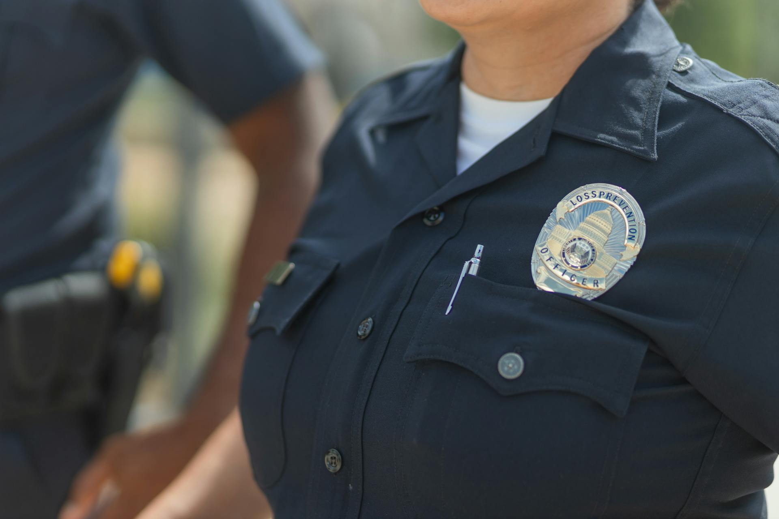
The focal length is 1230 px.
Which lies at the greater depth: the point at [63, 290] or the pen clip at pixel [467, 270]? The point at [63, 290]
Not the pixel distance, the real one: how far is the point at [470, 265] from the silver badge at pixel [588, 241]? About 6 centimeters
How much distance lies between the point at [63, 290] and the pen clip at pixel [467, 270], point to point? About 43 centimeters
The point at [53, 344] and the silver badge at pixel [588, 241]: which one is nearer to the camera? The silver badge at pixel [588, 241]
distance from the point at [53, 344] to the point at [613, 372]? About 52 centimeters
is the camera less than 100 centimeters away from the point at [470, 265]
(Y/N) Y
What's the camera depth reading for the point at [613, 372]? About 58 centimeters
